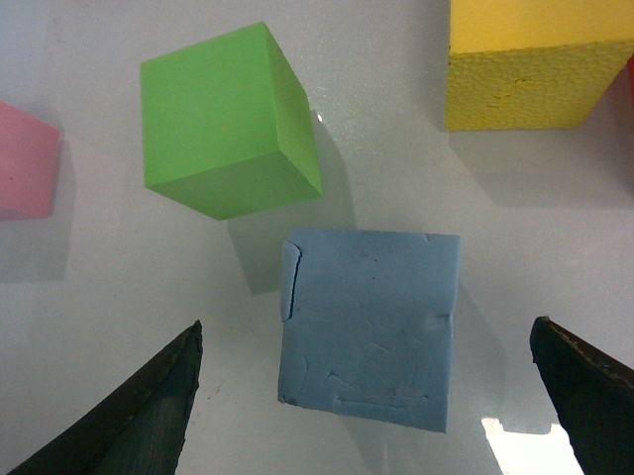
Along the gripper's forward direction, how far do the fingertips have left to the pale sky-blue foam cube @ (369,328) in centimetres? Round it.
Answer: About 2 cm.
